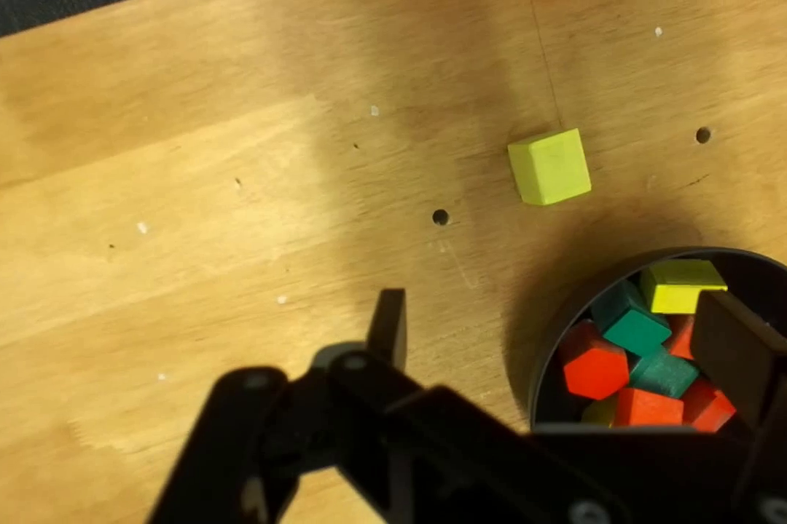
(1) The red cube seen at (597,373) is how far from the yellow cube seen at (680,290)? Give it in centimetres.
Solution: ~6.3 cm
(2) I'm wondering whether the pale yellow-green cube seen at (554,168) is less wide than 9 cm. Reply YES or NO.
Solution: YES
(3) What's the distance from my viewpoint to the pale yellow-green cube seen at (554,168)? Give it in centimetres.
Solution: ~27.5 cm
(4) How far is the yellow cube seen at (680,290) from where the picture was taken? Give it in centimetres.
Solution: ~28.1 cm
